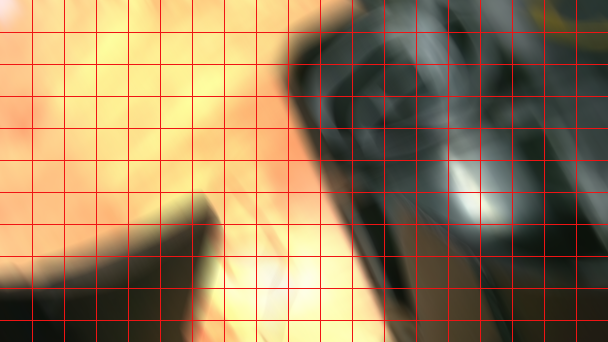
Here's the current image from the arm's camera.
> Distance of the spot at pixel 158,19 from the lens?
39.2 centimetres.
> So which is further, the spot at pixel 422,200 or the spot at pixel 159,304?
The spot at pixel 422,200.
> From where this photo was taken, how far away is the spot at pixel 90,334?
6.4 centimetres.
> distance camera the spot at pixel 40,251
50.4 centimetres.
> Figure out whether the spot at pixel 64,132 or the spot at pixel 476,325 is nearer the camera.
The spot at pixel 476,325.
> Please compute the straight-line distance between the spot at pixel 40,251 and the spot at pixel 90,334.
58.1 centimetres.
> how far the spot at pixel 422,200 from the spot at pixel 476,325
24.5 centimetres.
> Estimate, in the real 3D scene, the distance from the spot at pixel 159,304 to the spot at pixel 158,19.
39.8 centimetres.
